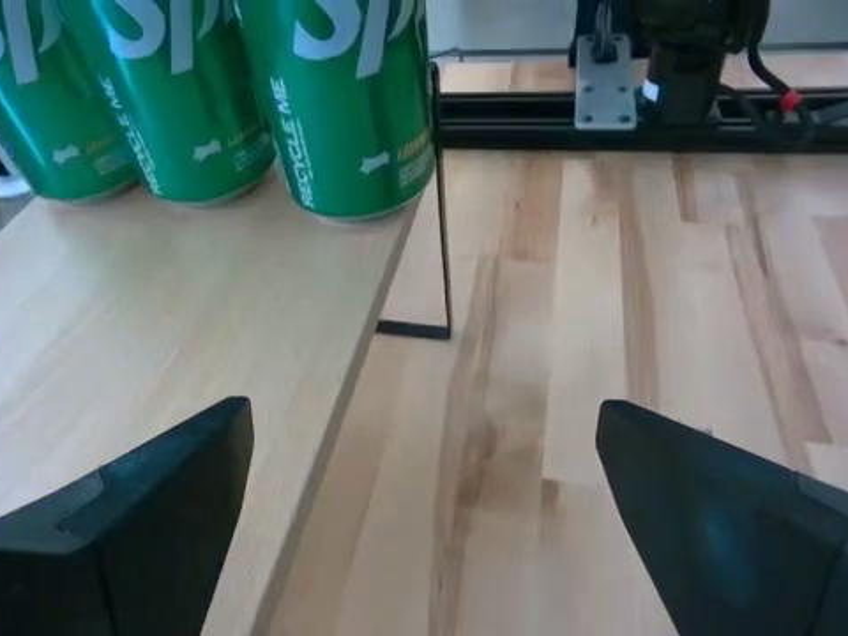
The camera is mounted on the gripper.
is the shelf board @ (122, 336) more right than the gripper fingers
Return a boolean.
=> False
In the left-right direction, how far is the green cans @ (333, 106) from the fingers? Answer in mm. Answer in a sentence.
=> For the fingers to line up with the green cans @ (333, 106), the hand should shift 25 mm to the left.
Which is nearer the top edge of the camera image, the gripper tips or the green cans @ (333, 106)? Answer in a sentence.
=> The green cans @ (333, 106) is closer to the top edge than the gripper tips.
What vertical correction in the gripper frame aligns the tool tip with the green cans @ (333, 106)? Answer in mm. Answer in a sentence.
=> The TCP, moving up or down in the tool frame to center on the green cans @ (333, 106), needs to go 58 mm up.
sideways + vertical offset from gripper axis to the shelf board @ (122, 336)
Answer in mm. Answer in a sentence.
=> Aligning the claw with the shelf board @ (122, 336) in the gripper's own frame takes 104 mm to the left and 21 mm down.
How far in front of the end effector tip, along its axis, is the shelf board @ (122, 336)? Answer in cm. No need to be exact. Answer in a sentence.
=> Counting only the direction the gripper points, the shelf board @ (122, 336) is ahead of the jaw tips by 10 cm.
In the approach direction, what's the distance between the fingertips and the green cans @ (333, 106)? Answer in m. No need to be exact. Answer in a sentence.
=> The remaining forward travel before the fingers are even with the green cans @ (333, 106) is 0.12 m.
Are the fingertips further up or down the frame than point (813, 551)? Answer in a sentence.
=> In the frame, the fingertips appear further up.
